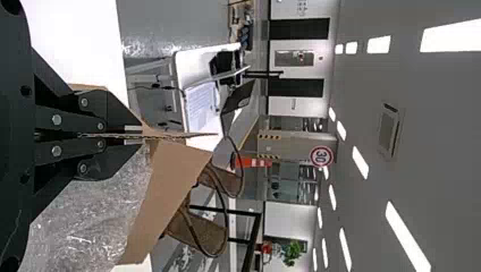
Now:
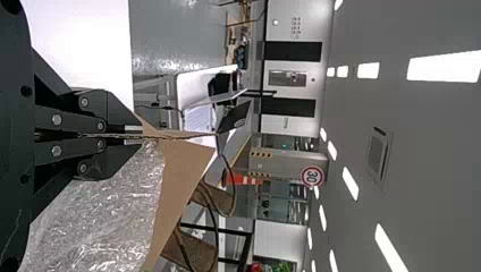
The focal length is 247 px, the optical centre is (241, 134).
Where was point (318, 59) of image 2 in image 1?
[325, 36]
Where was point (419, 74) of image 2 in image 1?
[433, 45]
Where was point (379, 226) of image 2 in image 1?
[390, 203]
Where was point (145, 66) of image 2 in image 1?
[146, 49]
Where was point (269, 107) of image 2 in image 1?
[276, 88]
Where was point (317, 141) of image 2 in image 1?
[325, 121]
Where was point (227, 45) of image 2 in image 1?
[230, 25]
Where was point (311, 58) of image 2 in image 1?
[318, 35]
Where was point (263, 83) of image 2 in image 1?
[269, 64]
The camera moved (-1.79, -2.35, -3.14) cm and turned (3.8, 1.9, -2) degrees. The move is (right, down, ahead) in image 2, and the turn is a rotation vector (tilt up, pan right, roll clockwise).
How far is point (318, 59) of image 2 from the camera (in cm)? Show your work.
Same point in image 1: (325, 36)
Lens distortion: small
Without the rotation = (325, 36) rotated by (-3.8, -1.9, 2) degrees = (317, 58)
Shift in x = 317 - 318 = -1 px, too small to triangulate
Depth ≈ 926.8 cm
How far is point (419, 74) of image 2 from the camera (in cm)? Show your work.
Same point in image 1: (433, 45)
Lens distortion: small
Without the rotation = (433, 45) rotated by (-3.8, -1.9, 2) degrees = (419, 71)
Shift in y = 71 - 74 = -3 px, too small to triangulate
Depth ≈ 287.7 cm
